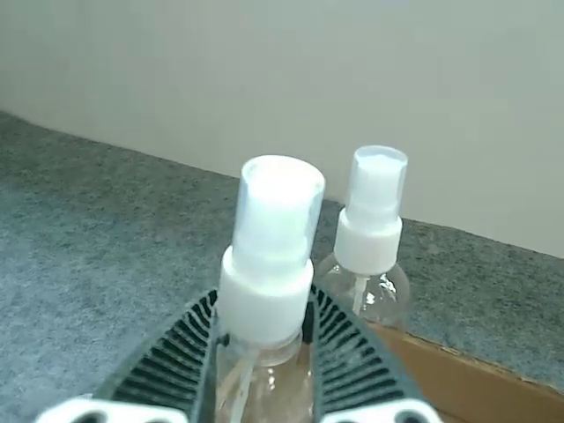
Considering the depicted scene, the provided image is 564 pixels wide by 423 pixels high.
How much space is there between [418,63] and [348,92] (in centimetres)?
5.6

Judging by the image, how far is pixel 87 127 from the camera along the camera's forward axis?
468 millimetres

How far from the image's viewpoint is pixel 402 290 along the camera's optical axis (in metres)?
0.152

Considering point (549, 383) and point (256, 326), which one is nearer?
point (256, 326)

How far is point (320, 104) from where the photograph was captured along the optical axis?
329 millimetres

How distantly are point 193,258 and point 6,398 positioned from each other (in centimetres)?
13.4

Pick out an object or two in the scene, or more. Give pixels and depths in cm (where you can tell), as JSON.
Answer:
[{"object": "pale wall", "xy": [264, 70], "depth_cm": 33.6}, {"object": "upright capped bottle", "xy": [269, 255]}]

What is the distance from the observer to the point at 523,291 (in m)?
0.272

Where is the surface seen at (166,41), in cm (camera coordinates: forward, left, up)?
(36.4, 11.4, 15.5)

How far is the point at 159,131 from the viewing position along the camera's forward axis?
1.387ft

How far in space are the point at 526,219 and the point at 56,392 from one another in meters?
0.326

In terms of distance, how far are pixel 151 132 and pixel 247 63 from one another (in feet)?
0.490

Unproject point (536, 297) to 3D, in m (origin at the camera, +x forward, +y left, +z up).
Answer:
(0.268, -0.164, -0.058)

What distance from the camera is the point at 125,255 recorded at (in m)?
0.300

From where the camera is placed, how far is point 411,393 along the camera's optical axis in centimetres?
8.0

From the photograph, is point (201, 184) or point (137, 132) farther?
point (137, 132)

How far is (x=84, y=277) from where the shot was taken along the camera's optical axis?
28.0cm

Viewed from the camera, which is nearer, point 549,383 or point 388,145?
point 549,383
